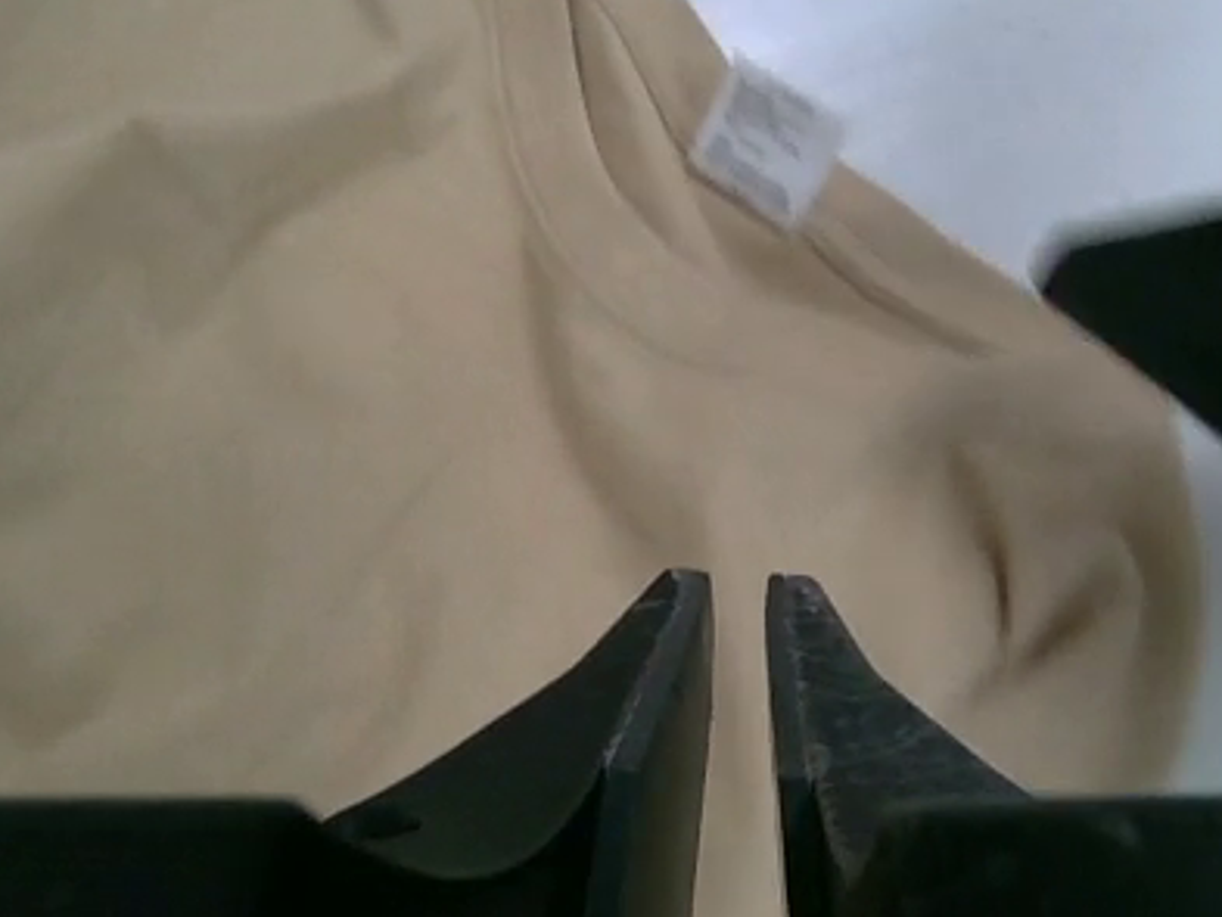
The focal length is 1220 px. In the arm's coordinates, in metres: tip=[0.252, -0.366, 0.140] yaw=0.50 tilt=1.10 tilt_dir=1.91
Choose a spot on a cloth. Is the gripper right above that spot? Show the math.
Cloth: pixel (278, 327)
Going straight down, the gripper lands at: (584, 641)
Error right in the picture ≈ -0.067 m
Error up in the picture ≈ 0.066 m
Picture right, in the arm's axes = (cos(yaw), sin(yaw)) = (cos(0.50), sin(0.50)) = (0.878, 0.479)
Picture up, in the arm's axes = (-sin(yaw), cos(yaw)) = (-0.479, 0.878)
Move = error right × picture right + error up × picture up = -0.067 × (0.878, 0.479) + 0.066 × (-0.479, 0.878) = (-0.090, 0.026) m
New position = tip + move = (0.252, -0.366) + (-0.090, 0.026) = (0.162, -0.340) m
Distance to move = √((-0.090)² + 0.026²) = 0.094 m
Lined up (within 0.02 m)? 0.094 ≥ 0.02, so no
